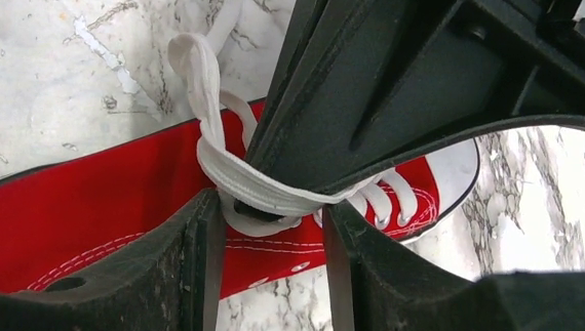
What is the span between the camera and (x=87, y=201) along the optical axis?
14.8 cm

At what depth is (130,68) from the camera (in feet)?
0.656

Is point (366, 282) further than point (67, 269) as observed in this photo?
No

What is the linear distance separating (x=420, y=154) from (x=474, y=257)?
18.5 cm

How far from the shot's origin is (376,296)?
6.3 centimetres

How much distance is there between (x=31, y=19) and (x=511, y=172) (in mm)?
307

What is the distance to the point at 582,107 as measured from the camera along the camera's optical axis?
13.9cm

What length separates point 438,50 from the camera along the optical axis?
0.400 ft

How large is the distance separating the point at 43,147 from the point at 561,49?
0.186m

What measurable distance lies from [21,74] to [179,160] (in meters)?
0.077

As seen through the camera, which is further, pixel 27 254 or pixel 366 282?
pixel 27 254

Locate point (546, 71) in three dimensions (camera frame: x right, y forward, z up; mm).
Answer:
(74, 128, 27)

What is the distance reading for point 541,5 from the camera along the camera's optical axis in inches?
4.63

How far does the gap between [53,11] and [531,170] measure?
0.322 metres

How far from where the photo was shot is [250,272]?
6.30 inches

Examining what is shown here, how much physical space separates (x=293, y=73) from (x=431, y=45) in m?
0.039

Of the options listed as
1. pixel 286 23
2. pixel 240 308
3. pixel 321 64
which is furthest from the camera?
pixel 286 23

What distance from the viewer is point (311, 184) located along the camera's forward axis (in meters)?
0.125

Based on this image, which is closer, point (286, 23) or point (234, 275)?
point (234, 275)

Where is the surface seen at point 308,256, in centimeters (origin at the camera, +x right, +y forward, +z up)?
(0.6, 17.1, -3.4)

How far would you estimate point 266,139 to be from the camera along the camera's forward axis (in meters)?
0.121

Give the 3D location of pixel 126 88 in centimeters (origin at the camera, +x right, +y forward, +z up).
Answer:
(-7.5, 19.7, 3.5)

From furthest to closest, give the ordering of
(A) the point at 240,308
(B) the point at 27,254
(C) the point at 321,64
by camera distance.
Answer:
(A) the point at 240,308 → (B) the point at 27,254 → (C) the point at 321,64
